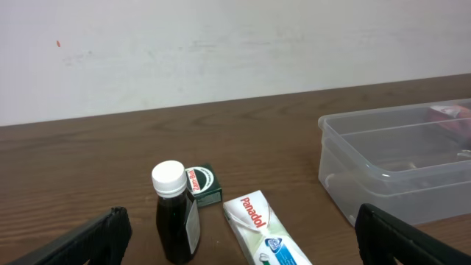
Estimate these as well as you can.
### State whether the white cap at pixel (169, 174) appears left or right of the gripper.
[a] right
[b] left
b

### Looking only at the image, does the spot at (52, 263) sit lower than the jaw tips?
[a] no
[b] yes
b

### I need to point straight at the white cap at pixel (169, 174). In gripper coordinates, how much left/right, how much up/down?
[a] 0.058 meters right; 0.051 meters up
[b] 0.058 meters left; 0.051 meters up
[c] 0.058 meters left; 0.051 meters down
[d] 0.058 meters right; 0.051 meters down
c

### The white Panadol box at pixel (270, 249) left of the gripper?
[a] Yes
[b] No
b

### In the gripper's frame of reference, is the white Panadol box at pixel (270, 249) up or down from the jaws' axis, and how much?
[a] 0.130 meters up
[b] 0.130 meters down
b

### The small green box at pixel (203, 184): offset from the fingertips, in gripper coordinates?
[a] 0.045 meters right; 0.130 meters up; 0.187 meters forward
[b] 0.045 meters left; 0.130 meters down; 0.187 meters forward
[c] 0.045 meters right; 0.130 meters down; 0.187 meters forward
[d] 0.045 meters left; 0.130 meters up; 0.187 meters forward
b

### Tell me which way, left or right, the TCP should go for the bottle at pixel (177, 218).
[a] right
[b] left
b

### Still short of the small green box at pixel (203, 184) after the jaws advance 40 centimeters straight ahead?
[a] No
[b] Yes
a

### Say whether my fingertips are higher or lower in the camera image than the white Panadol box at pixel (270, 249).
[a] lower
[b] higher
b

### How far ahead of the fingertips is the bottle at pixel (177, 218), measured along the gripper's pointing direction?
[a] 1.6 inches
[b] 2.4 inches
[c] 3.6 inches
c

